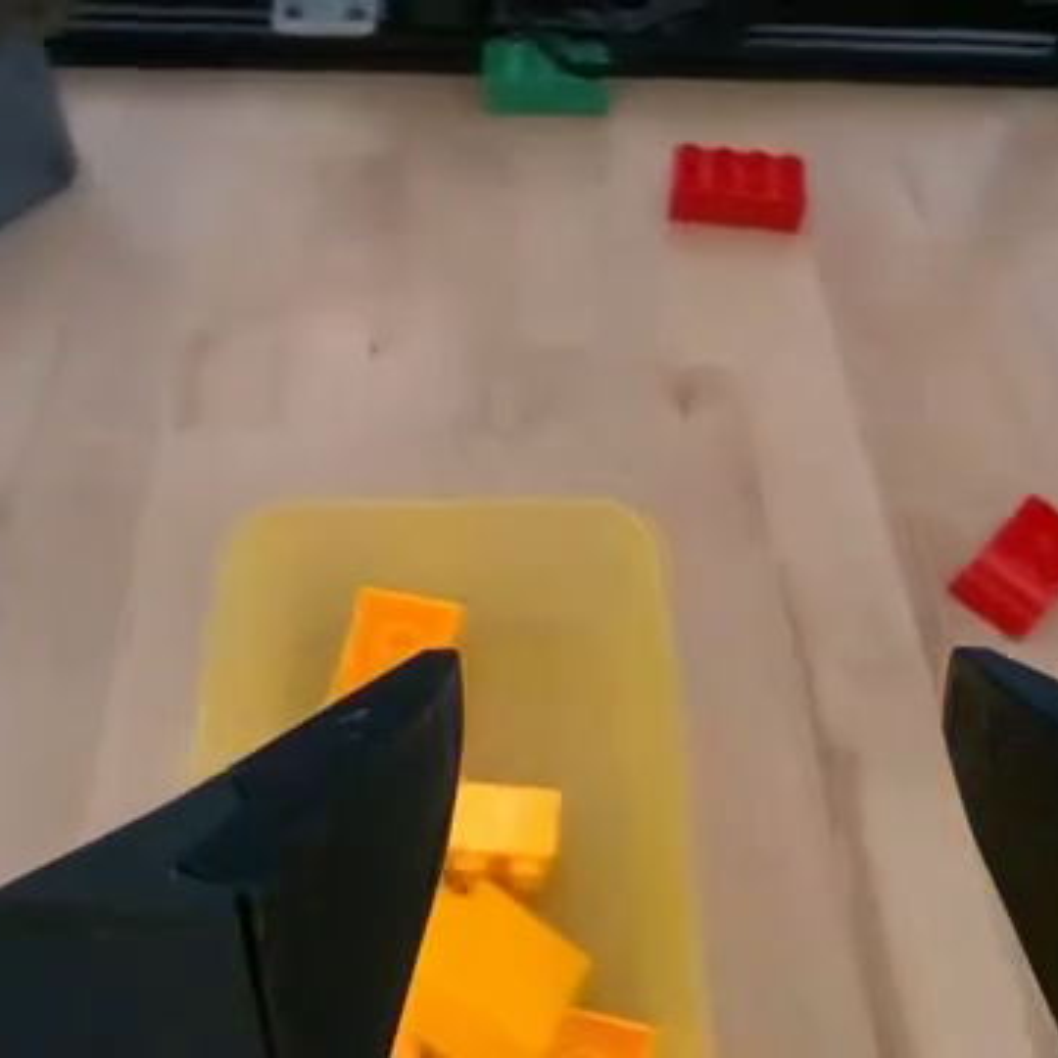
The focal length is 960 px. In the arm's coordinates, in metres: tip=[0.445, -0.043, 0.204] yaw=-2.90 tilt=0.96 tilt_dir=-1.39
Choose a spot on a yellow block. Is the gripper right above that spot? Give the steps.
Yellow block: at (501, 971)
Spot straight below the gripper: (588, 1001)
Error right in the image ≈ -0.024 m
Error up in the image ≈ 0.001 m
Image right, in the arm's axes = (cos(yaw), sin(yaw)) = (cos(-2.90), sin(-2.90)) = (-0.971, -0.239)
Image up, in the arm's axes = (-sin(yaw), cos(yaw)) = (0.239, -0.971)
Move = error right × image right + error up × image up = -0.024 × (-0.971, -0.239) + 0.001 × (0.239, -0.971) = (0.024, 0.005) m
Goal = tip + move = (0.445, -0.043) + (0.024, 0.005) = (0.469, -0.038) m
Length of the move = √(0.024² + 0.005²) = 0.025 m
Lined up (within 0.02 m)? 0.025 ≥ 0.02, so no
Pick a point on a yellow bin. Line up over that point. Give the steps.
Yellow bin: at (545, 562)
Spot straight below the gripper: (588, 1001)
Error right in the image ≈ -0.019 m
Error up in the image ≈ 0.121 m
Image right, in the arm's axes = (cos(yaw), sin(yaw)) = (cos(-2.90), sin(-2.90)) = (-0.971, -0.239)
Image up, in the arm's axes = (-sin(yaw), cos(yaw)) = (0.239, -0.971)
Move = error right × image right + error up × image up = -0.019 × (-0.971, -0.239) + 0.121 × (0.239, -0.971) = (0.047, -0.113) m
Goal = tip + move = (0.445, -0.043) + (0.047, -0.113) = (0.492, -0.156) m
Length of the move = √(0.047² + (-0.113)²) = 0.122 m
Lined up already (within 0.02 m)? 0.122 ≥ 0.02, so no
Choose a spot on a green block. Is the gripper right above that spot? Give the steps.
Green block: at (533, 86)
Spot straight below the gripper: (588, 1001)
Error right in the image ≈ -0.037 m
Error up in the image ≈ 0.401 m
Image right, in the arm's axes = (cos(yaw), sin(yaw)) = (cos(-2.90), sin(-2.90)) = (-0.971, -0.239)
Image up, in the arm's axes = (-sin(yaw), cos(yaw)) = (0.239, -0.971)
Move = error right × image right + error up × image up = -0.037 × (-0.971, -0.239) + 0.401 × (0.239, -0.971) = (0.132, -0.381) m
Goal = tip + move = (0.445, -0.043) + (0.132, -0.381) = (0.577, -0.424) m
Length of the move = √(0.132² + (-0.381)²) = 0.403 m
Lined up (within 0.02 m)? 0.403 ≥ 0.02, so no
